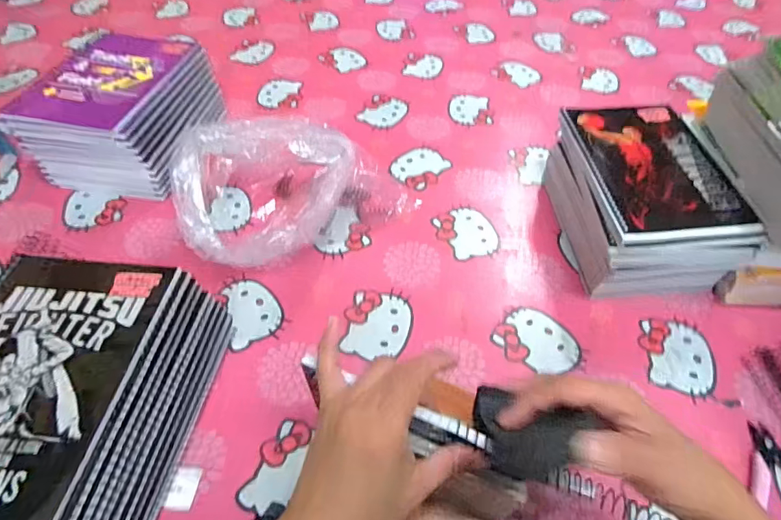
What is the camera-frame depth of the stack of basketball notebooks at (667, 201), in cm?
53.9
